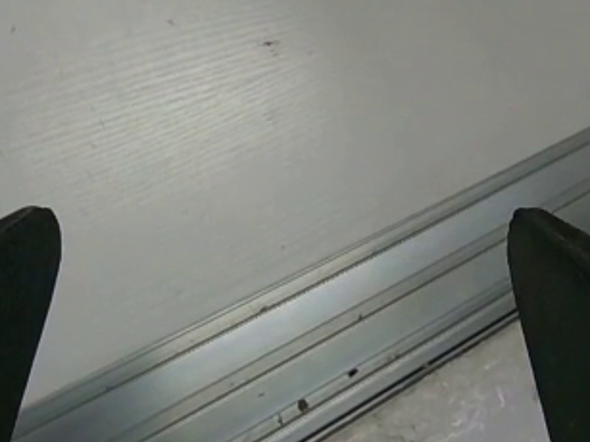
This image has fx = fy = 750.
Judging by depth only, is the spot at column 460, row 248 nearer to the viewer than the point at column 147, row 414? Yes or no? No.
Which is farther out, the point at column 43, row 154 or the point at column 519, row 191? The point at column 519, row 191.
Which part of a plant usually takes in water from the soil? The roots
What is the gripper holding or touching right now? Nothing visible
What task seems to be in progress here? No clear task can be made out, as the open gripper is simply over a bare surface.
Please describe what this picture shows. Two dark gripper fingers are spread open at the sides of the view, above a pale, faintly grained surface bordered by a grooved silver metal strip with some dark specks on it.
